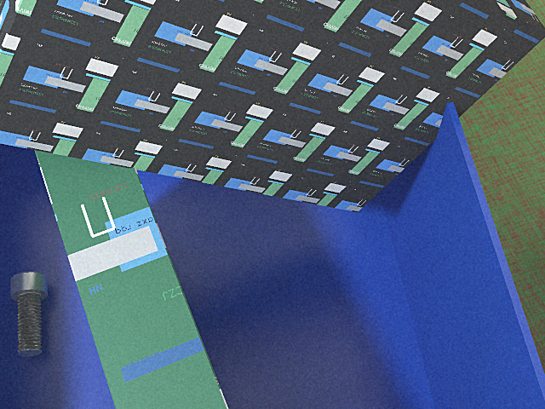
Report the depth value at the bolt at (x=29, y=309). 58.3 centimeters.
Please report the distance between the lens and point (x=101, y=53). 34.8 centimeters.
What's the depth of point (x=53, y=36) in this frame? 33.2 centimeters.
